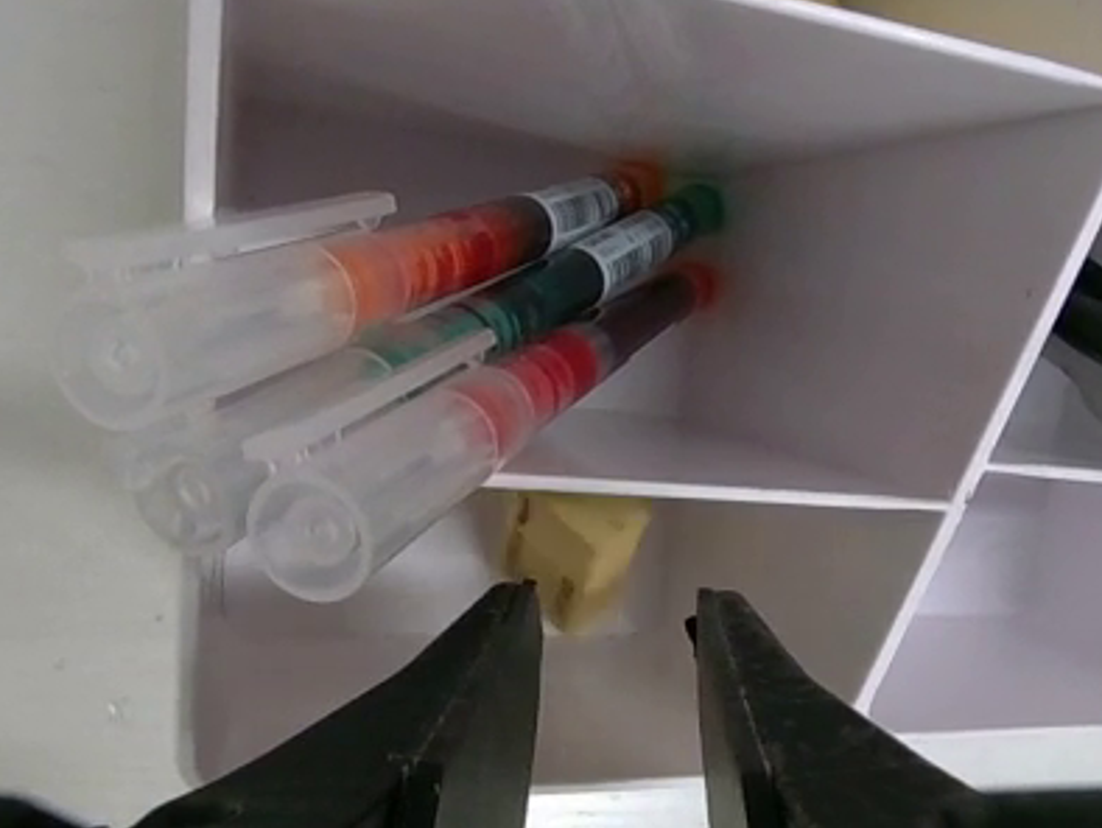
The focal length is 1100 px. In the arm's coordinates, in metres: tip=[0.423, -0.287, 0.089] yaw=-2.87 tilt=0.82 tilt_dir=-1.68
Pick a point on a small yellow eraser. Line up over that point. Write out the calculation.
Small yellow eraser: at (569, 532)
Where the gripper would land: (497, 527)
Error right in the image ≈ 0.005 m
Error up in the image ≈ 0.003 m
Image right, in the arm's axes = (cos(yaw), sin(yaw)) = (cos(-2.87), sin(-2.87)) = (-0.963, -0.268)
Image up, in the arm's axes = (-sin(yaw), cos(yaw)) = (0.268, -0.963)
Move = error right * image right + error up * image up = 0.005 * (-0.963, -0.268) + 0.003 * (0.268, -0.963) = (-0.004, -0.004) m
Goal = tip + move = (0.423, -0.287) + (-0.004, -0.004) = (0.419, -0.291) m
Length of the move = sqrt((-0.004)^2 + (-0.004)^2) = 0.006 m
Lined up before the move (within 0.02 m)? 0.006 < 0.02, so yes
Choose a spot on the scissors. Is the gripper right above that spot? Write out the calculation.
Scissors: at (1089, 342)
Where the gripper would land: (497, 527)
Error right in the image ≈ 0.093 m
Error up in the image ≈ 0.034 m
Image right, in the arm's axes = (cos(yaw), sin(yaw)) = (cos(-2.87), sin(-2.87)) = (-0.963, -0.268)
Image up, in the arm's axes = (-sin(yaw), cos(yaw)) = (0.268, -0.963)
Move = error right * image right + error up * image up = 0.093 * (-0.963, -0.268) + 0.034 * (0.268, -0.963) = (-0.080, -0.058) m
Goal = tip + move = (0.423, -0.287) + (-0.080, -0.058) = (0.343, -0.345) m
Length of the move = sqrt((-0.080)^2 + (-0.058)^2) = 0.099 m
Lined up (within 0.02 m)? 0.099 >= 0.02, so no
